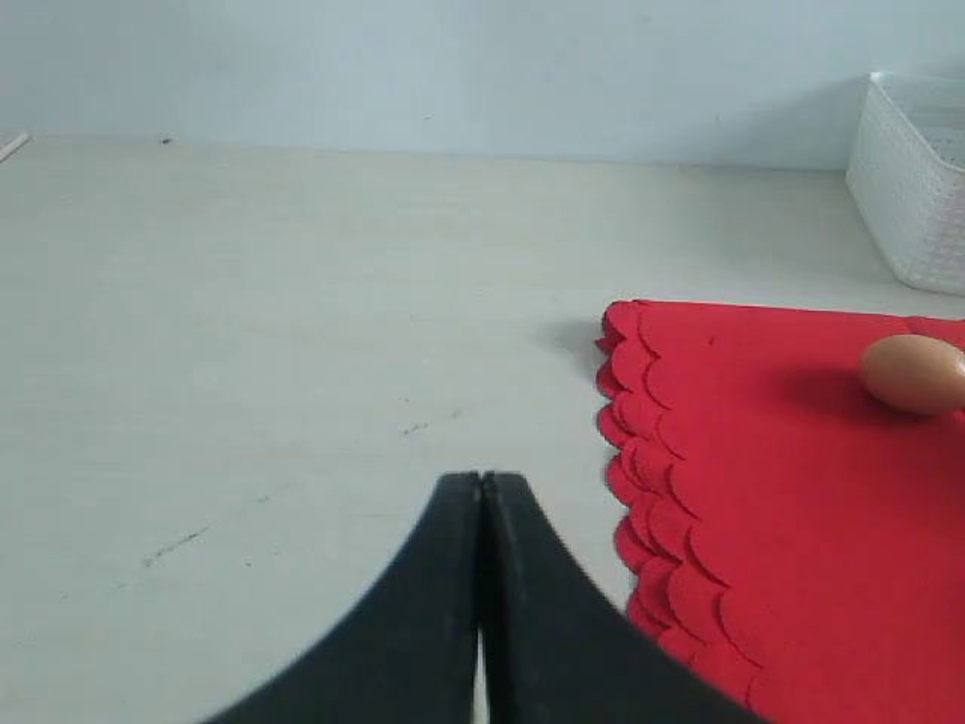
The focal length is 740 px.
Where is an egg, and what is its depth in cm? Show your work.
Pixel: (912, 373)
Opposite edges: (912, 335), (912, 412)
Size in pixels = 412 - 335 = 77 px
True size ≈ 4.0 cm
Depth = focal length · true size / size in pixels = 740 · 4.0 / 77 = 38.4 cm
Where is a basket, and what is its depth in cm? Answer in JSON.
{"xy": [906, 169], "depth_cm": 49.6}
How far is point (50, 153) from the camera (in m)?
0.625
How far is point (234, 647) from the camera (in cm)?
27.8
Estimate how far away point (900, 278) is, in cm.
50.7
